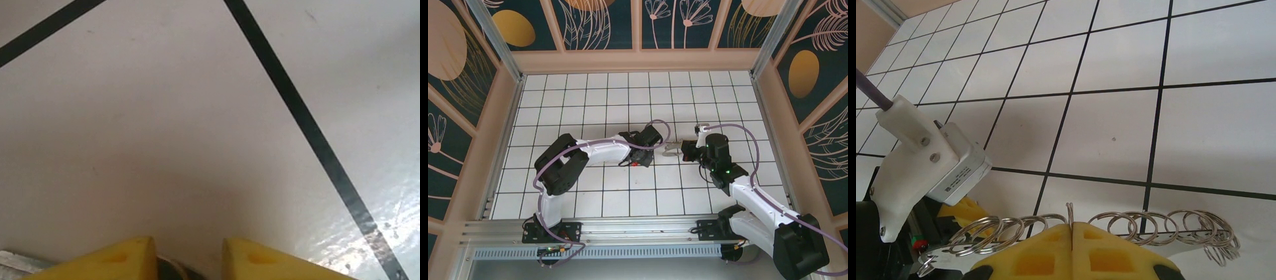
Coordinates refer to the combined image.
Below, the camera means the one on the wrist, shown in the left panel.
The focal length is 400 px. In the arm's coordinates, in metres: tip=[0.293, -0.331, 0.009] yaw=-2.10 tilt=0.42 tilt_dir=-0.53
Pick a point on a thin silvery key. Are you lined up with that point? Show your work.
Thin silvery key: at (12, 260)
Spot straight below the gripper: (187, 252)
Gap right in the picture ≈ -0.043 m
Gap up in the picture ≈ -0.003 m
Picture right, in the arm's axes = (cos(yaw), sin(yaw)) = (cos(-2.10), sin(-2.10)) = (-0.505, -0.863)
Picture up, in the arm's axes = (-sin(yaw), cos(yaw)) = (0.863, -0.505)
Move = gap right × picture right + gap up × picture up = -0.043 × (-0.505, -0.863) + (-0.003) × (0.863, -0.505) = (0.019, 0.039) m
Goal = tip + move = (0.293, -0.331) + (0.019, 0.039) = (0.312, -0.292) m
Distance to move = √(0.019² + 0.039²) = 0.043 m
Lined up (within 0.02 m)? 0.043 ≥ 0.02, so no
